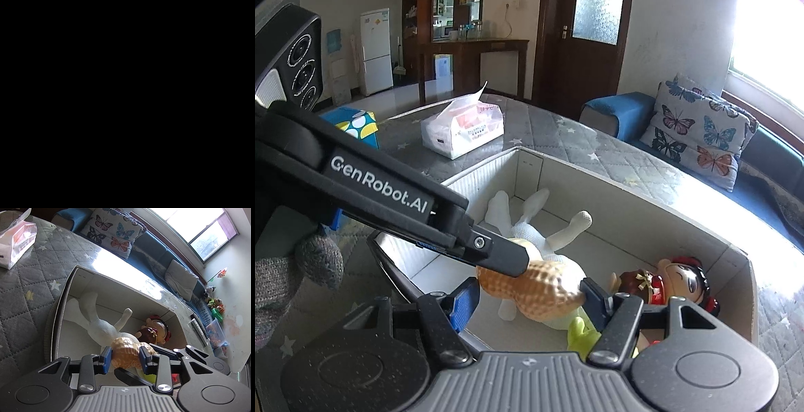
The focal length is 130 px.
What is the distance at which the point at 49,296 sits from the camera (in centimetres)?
21.3

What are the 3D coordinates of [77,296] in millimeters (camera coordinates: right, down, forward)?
(-92, -26, 244)

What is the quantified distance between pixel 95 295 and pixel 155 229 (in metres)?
2.201

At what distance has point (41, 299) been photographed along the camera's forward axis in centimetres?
19.9

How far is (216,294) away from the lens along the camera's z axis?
2134mm

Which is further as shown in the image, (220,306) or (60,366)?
(220,306)

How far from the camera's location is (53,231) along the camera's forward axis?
13.49 inches

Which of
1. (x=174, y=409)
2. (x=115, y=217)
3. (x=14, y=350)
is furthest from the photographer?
(x=115, y=217)

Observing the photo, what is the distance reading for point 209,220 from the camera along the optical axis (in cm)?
194.0

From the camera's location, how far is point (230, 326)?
1676mm

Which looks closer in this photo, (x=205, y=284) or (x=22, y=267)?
(x=22, y=267)

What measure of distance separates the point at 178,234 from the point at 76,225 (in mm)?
2085

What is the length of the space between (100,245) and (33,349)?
1.347 m

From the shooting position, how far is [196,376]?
6.2 centimetres

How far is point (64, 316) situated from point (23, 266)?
15.1 cm

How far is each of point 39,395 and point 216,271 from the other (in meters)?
3.105

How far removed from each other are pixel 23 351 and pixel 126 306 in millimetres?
219

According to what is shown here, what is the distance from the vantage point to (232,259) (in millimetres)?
1971

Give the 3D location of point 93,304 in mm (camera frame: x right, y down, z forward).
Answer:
(-54, -9, 222)

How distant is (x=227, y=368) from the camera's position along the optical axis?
5.30 inches

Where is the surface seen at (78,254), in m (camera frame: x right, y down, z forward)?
(-0.134, -0.162, 0.347)

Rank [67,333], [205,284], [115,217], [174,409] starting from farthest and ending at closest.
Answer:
[205,284] > [115,217] > [67,333] > [174,409]

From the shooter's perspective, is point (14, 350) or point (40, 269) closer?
point (14, 350)
